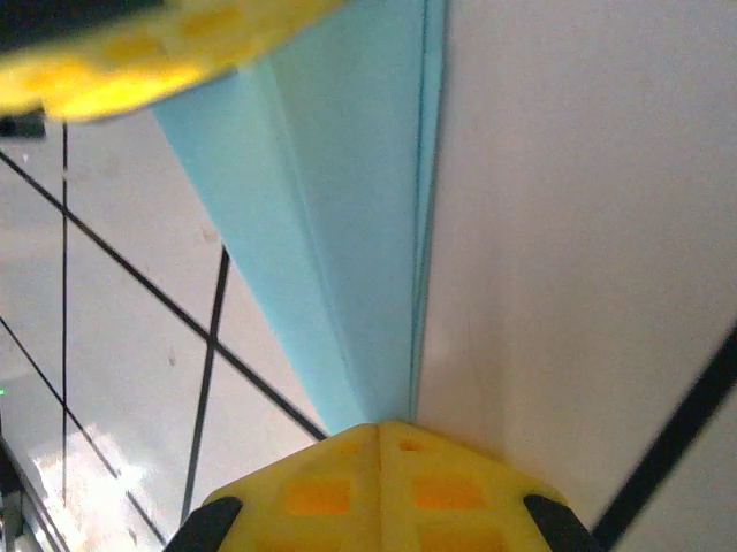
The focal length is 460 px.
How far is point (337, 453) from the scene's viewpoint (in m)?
0.077

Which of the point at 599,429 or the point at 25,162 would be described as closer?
the point at 599,429

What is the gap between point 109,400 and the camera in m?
0.182

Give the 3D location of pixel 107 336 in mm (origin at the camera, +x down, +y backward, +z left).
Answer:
(21, -173, 100)

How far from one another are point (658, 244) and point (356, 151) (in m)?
0.052

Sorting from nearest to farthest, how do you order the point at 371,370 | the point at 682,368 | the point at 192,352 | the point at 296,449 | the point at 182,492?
1. the point at 682,368
2. the point at 371,370
3. the point at 296,449
4. the point at 192,352
5. the point at 182,492

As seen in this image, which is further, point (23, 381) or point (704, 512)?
point (23, 381)

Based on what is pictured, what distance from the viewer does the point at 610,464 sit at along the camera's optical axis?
0.069 meters

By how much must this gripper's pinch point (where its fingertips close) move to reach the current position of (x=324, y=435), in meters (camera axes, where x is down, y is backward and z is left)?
(0.002, -0.015, 0.012)

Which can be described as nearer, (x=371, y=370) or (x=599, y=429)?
(x=599, y=429)

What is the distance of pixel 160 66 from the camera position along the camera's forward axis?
0.241 ft

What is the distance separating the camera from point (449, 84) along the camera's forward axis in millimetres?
74

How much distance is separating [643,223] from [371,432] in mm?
57

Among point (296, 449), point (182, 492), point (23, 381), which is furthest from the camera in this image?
point (23, 381)

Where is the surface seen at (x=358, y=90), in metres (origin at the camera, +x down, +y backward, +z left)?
(-0.035, -0.083, 0.002)

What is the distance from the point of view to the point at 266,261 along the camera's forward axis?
10.8 cm

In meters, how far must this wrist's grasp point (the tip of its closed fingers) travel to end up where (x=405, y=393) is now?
0.014

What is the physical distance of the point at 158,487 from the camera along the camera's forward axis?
0.169m

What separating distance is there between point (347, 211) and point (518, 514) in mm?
59

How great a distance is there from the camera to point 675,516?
65 millimetres

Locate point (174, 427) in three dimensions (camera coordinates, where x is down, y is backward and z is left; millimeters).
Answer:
(49, -152, 65)

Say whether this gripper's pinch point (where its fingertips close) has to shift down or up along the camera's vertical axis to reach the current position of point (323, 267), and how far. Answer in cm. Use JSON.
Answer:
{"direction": "up", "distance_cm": 3.7}

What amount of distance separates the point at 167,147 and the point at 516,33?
9.8 centimetres

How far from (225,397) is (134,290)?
0.176ft

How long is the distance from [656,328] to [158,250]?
0.427 feet

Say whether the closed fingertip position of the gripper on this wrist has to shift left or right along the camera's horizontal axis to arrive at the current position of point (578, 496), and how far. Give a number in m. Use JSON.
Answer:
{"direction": "right", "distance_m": 0.032}

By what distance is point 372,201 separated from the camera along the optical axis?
0.086m
